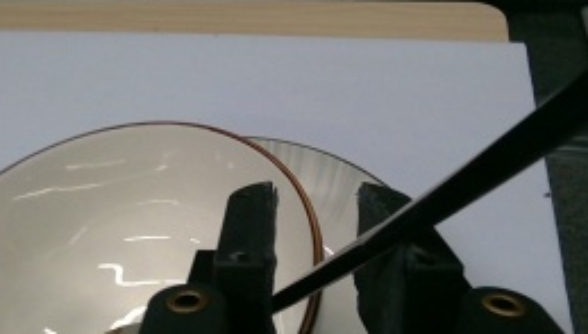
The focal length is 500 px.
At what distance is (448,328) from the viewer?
0.244ft

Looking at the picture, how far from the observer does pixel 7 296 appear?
5.80 inches

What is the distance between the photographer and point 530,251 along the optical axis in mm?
200

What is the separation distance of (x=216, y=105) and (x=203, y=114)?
0.035ft

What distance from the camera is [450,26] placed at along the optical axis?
14.91 inches

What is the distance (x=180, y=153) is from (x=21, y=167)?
50 millimetres

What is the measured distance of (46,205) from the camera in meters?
0.154

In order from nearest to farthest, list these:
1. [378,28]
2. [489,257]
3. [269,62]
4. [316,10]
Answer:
1. [489,257]
2. [269,62]
3. [378,28]
4. [316,10]

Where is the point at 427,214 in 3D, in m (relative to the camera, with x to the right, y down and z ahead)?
(0.018, 0.007, 0.069)

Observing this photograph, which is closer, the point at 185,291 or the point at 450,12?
the point at 185,291

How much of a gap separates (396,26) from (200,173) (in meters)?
0.271

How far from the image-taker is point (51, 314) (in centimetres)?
15.8

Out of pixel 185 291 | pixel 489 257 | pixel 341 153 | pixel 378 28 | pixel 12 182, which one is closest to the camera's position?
pixel 185 291

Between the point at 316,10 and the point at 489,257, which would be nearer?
the point at 489,257

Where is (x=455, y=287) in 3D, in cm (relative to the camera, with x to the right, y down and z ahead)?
(2.3, 1.8, 7.2)

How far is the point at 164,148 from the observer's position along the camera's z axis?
160 mm

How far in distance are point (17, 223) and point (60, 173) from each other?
0.020 meters

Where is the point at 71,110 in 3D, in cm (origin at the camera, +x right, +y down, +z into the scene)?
(-13.8, -3.5, 29.9)

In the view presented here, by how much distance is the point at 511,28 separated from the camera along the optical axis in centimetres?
168.9

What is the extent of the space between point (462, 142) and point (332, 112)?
70mm

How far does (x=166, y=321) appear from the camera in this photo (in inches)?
2.46

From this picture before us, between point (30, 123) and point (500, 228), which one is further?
point (30, 123)

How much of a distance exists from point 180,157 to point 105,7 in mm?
352
